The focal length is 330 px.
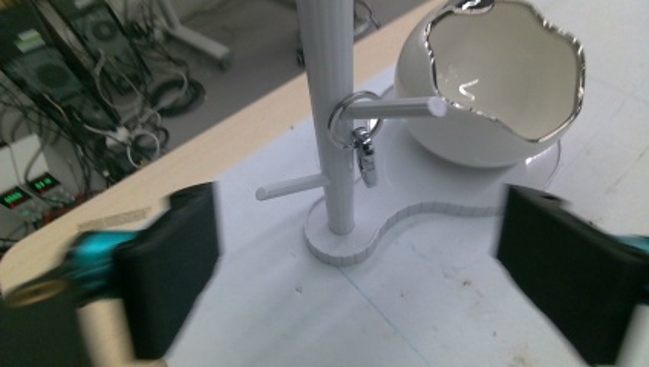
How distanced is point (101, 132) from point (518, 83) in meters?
1.41

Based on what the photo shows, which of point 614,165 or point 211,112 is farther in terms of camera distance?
point 211,112

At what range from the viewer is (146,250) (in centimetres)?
6.1

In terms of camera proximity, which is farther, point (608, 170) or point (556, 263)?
point (608, 170)

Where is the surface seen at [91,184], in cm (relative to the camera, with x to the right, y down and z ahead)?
(-82.3, 0.2, 116.2)

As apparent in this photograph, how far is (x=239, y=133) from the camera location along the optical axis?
0.36 m

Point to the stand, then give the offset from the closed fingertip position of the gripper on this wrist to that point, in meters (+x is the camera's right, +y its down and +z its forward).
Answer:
(329, 115), offset (-0.007, -0.039, 0.043)

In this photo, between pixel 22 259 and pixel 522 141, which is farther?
pixel 22 259

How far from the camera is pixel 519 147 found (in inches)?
8.69

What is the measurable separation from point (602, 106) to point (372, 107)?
323mm

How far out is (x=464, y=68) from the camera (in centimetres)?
28.8

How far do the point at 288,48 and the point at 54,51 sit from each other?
0.90 metres

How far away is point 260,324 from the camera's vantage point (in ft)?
0.74

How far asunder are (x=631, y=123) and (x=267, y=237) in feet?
1.16

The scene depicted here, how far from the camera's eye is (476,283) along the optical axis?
235 millimetres

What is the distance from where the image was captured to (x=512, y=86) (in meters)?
0.28

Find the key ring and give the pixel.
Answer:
(357,138)

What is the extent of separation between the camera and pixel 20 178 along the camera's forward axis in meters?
0.97

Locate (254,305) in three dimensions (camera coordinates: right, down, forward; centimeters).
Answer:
(-4.9, 8.6, 23.5)
